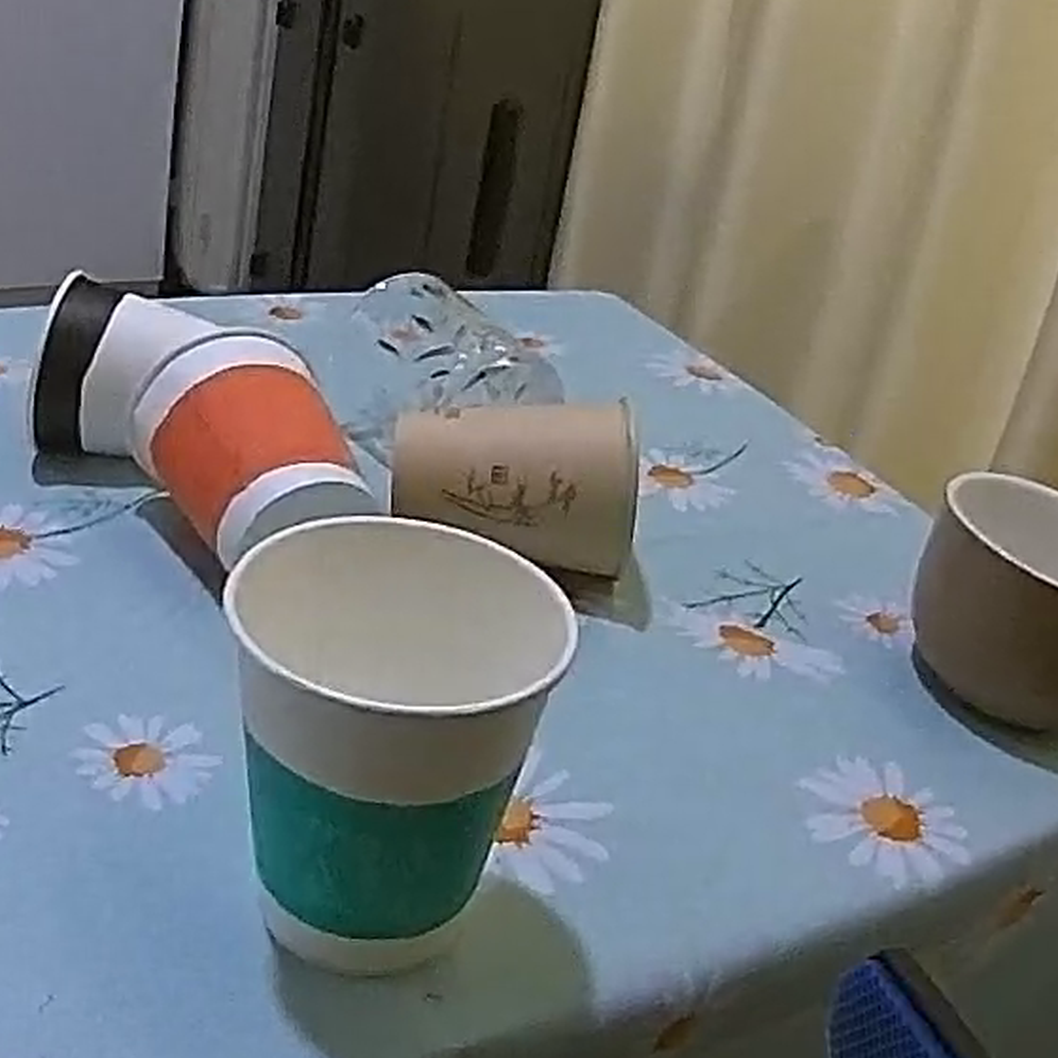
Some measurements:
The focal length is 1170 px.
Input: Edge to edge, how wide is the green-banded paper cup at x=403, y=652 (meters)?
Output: 0.060 m
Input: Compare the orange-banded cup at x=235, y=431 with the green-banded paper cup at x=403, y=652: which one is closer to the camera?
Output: the green-banded paper cup
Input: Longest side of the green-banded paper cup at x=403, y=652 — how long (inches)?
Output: 4.1 in
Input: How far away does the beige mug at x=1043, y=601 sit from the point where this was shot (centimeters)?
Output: 36.0 cm
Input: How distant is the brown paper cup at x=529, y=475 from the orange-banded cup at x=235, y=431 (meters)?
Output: 0.106 m
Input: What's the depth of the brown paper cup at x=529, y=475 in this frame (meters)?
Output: 0.412 m
